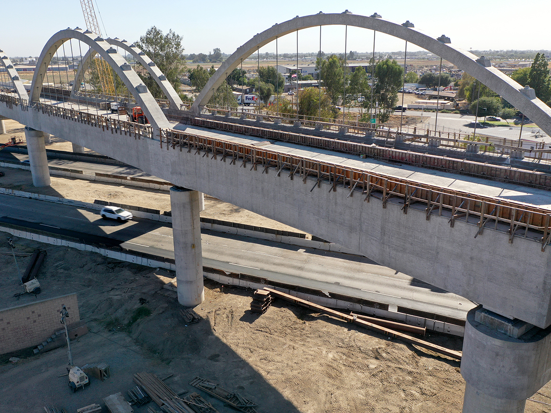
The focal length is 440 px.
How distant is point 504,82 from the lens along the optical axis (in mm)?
22669

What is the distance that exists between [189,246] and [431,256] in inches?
866

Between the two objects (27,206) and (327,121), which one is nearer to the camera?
(27,206)

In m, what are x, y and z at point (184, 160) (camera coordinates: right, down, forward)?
(-7.09, -3.53, 33.97)

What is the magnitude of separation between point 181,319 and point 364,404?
52.6ft

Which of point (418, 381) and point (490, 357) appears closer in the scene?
point (490, 357)

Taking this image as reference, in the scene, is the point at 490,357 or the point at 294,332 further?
the point at 294,332

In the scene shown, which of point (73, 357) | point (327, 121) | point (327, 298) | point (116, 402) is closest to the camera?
point (116, 402)

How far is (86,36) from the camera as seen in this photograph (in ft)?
153

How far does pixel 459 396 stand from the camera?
26.7 meters

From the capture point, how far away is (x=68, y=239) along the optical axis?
4681cm

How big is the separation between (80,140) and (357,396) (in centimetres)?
4090

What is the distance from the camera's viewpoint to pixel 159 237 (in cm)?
4873

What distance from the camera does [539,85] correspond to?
74.7 m

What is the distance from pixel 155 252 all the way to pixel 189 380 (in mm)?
19391

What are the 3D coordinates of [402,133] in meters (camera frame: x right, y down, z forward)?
(8.97, -5.17, 31.48)

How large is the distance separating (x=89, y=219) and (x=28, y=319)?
918 inches

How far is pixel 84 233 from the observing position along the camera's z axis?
49.2m

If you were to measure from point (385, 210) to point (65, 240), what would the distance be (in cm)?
3802

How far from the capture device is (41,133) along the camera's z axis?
64.9 m

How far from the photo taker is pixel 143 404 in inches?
1035

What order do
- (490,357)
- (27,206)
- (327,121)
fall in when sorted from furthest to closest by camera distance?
1. (327,121)
2. (27,206)
3. (490,357)

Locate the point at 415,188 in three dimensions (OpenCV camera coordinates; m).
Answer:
(6.36, -0.80, 20.21)
